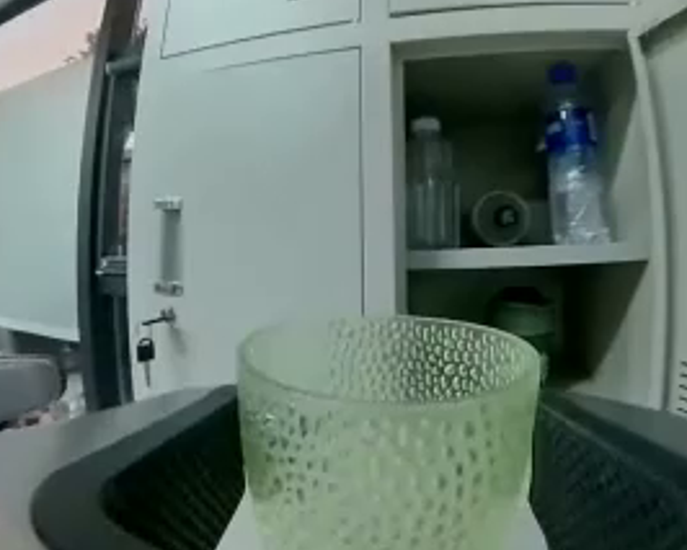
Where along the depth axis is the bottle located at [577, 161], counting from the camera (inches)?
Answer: ~15.8 in.
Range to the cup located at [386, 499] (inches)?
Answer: ~2.9 in.
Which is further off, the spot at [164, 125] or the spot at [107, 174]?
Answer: The spot at [107, 174].
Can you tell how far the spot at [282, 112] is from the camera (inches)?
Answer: ~14.7 in.
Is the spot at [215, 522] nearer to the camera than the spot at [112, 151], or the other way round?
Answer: The spot at [215, 522].
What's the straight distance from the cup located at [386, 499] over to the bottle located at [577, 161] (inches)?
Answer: ~18.1 in.
